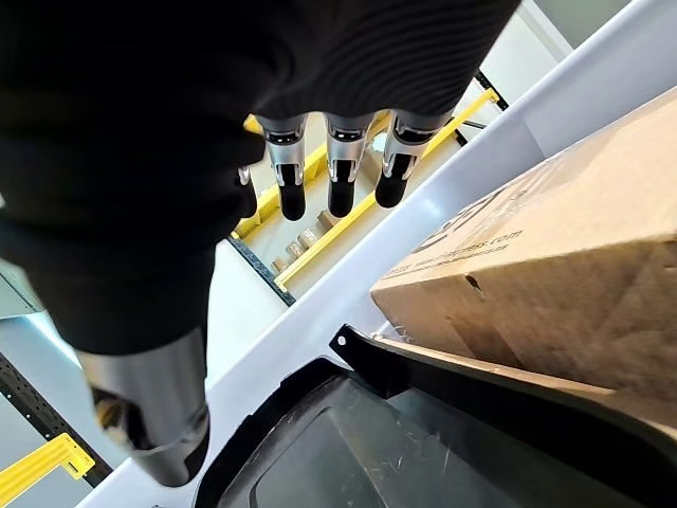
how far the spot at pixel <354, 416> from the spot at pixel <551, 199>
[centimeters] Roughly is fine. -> 14cm
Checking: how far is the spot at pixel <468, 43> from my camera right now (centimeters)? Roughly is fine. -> 7cm
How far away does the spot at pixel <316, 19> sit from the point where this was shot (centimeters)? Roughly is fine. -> 5cm
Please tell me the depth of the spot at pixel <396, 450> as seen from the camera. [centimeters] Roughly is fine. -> 13cm
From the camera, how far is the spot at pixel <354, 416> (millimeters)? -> 176mm
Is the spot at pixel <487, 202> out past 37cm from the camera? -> no
